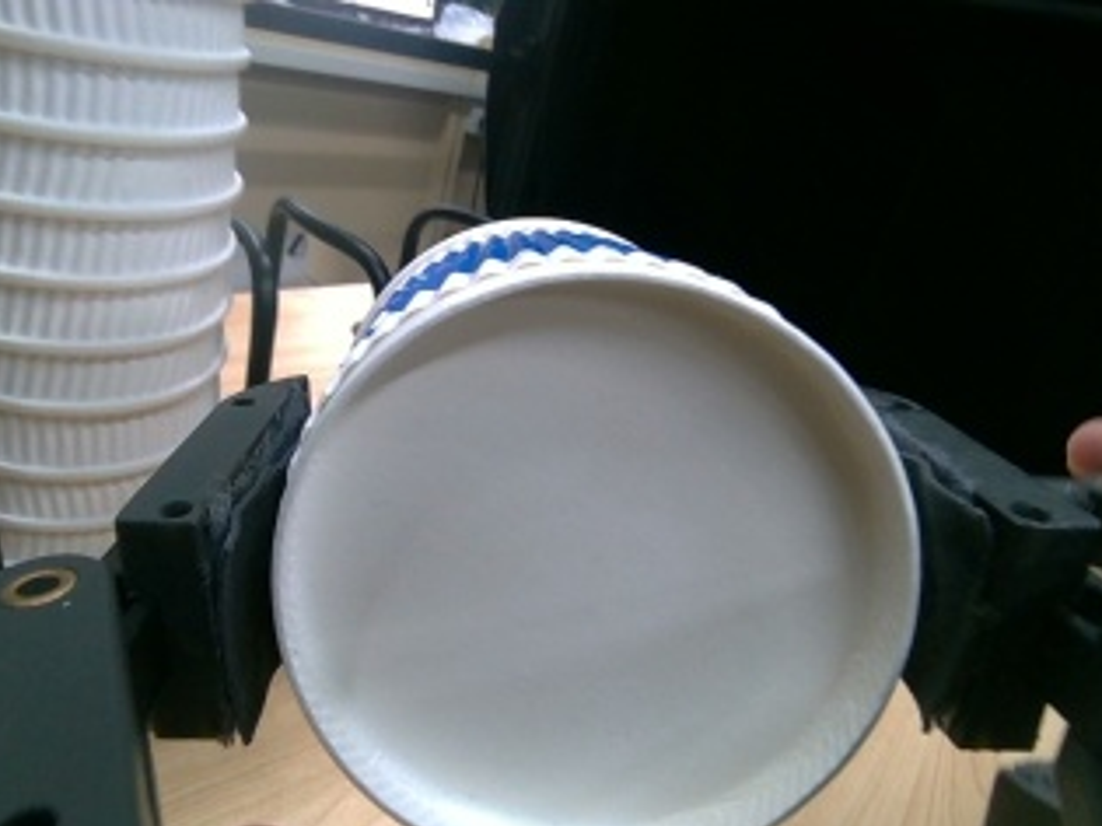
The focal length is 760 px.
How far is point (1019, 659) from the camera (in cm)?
7.6
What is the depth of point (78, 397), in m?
0.177
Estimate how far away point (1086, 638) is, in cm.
6.9
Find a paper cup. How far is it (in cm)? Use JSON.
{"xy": [599, 572], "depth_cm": 8.1}
